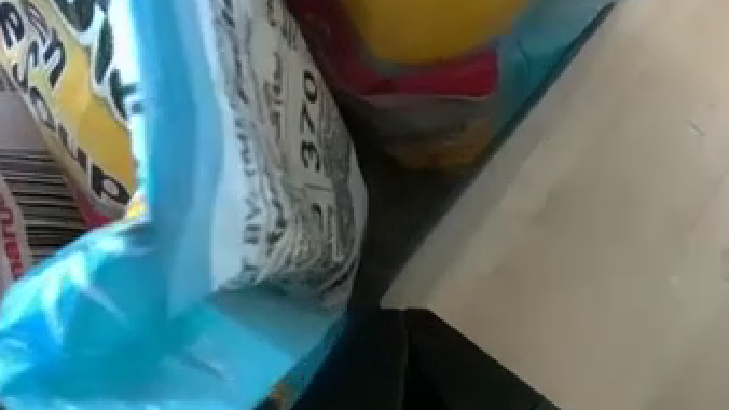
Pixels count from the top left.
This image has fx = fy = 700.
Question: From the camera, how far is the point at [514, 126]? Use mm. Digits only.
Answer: 166

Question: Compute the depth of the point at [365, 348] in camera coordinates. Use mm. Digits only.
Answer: 88

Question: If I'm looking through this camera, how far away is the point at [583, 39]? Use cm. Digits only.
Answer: 16.7

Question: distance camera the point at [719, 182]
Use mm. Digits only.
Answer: 159

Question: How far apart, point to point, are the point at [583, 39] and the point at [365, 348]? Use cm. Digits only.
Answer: 11.0

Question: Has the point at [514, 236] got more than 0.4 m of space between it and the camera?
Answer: Nope

